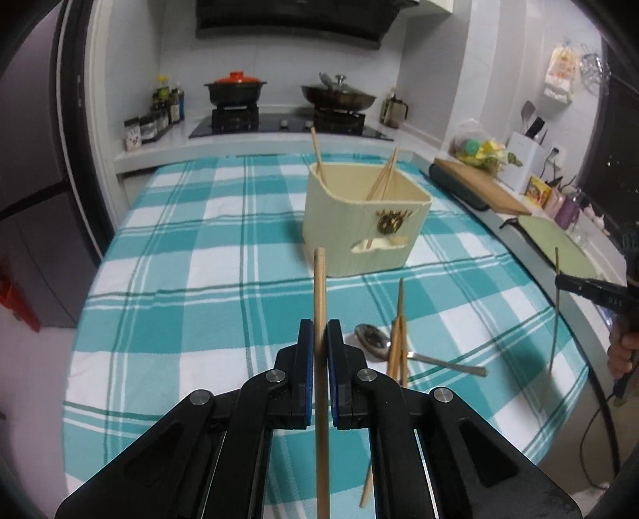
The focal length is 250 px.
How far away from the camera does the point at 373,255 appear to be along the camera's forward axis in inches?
13.49

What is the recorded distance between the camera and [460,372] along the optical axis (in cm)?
25.5

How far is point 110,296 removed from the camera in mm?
264

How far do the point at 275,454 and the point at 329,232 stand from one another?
10.20 inches

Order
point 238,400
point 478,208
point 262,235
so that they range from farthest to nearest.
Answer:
1. point 478,208
2. point 262,235
3. point 238,400

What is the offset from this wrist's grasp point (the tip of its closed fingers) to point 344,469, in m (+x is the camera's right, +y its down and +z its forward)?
(0.025, 0.155, 0.039)

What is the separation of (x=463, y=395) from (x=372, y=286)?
0.200 meters

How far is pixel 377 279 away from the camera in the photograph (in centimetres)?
36.1

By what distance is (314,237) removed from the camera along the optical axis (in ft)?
1.156

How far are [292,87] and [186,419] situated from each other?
1.328 m

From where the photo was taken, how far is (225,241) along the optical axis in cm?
38.0

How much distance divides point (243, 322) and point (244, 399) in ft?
0.753

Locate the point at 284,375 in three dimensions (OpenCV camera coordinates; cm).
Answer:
(-1.1, 3.6, 7.4)

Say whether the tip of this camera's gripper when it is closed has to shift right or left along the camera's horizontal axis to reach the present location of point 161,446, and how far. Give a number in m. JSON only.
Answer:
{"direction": "left", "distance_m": 0.040}

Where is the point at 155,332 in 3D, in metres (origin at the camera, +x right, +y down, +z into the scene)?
(-0.197, 0.082, 0.245)

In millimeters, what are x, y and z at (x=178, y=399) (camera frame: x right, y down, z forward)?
(-142, 138, 196)

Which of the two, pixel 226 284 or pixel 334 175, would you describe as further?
pixel 334 175

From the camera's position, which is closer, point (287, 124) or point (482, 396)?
point (482, 396)

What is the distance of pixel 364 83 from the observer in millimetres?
1047

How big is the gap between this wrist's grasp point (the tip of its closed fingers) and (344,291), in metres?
0.209

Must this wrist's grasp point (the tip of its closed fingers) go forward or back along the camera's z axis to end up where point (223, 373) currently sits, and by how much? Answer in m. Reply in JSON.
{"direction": "forward", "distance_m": 0.098}

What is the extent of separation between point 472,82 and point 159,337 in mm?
1292

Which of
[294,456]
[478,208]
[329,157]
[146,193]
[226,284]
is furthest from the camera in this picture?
[329,157]

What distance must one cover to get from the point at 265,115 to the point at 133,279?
94.4cm

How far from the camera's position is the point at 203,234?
0.388m

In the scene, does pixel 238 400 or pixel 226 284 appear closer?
pixel 238 400

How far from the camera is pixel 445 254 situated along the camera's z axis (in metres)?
0.433
